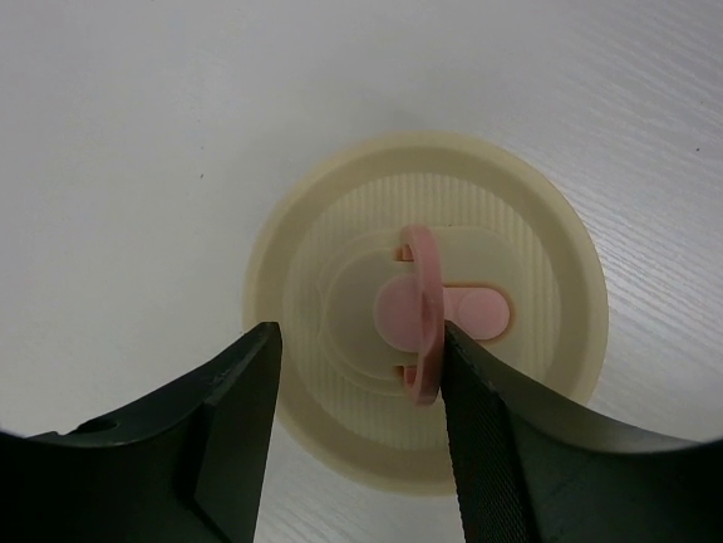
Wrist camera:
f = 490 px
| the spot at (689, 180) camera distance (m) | 0.196 |
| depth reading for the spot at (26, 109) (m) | 0.248 |
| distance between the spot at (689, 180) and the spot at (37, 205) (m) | 0.302 |
